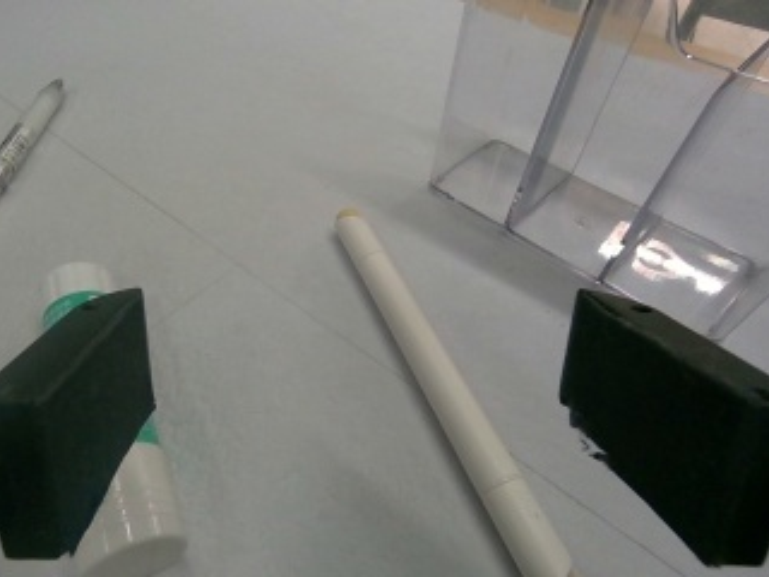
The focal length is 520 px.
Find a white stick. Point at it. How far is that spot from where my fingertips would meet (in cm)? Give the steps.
Where the fingertips would meet: pixel (350, 327), depth ≈ 11.2 cm
White stick: pixel (436, 390), depth ≈ 16.1 cm
Ahead = object depth − fingertip depth = 16.1 − 11.2 = 4.9 cm
Right of the fingertips ≈ 3.1 cm
Down from the fingertips ≈ 2.3 cm
Straight-line distance = √(ahead² + right² + down²) = √(4.9² + 3.1² + 2.3²) = 6.2 cm
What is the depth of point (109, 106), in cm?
29.0
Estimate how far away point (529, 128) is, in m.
0.187
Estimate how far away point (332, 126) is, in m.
0.274
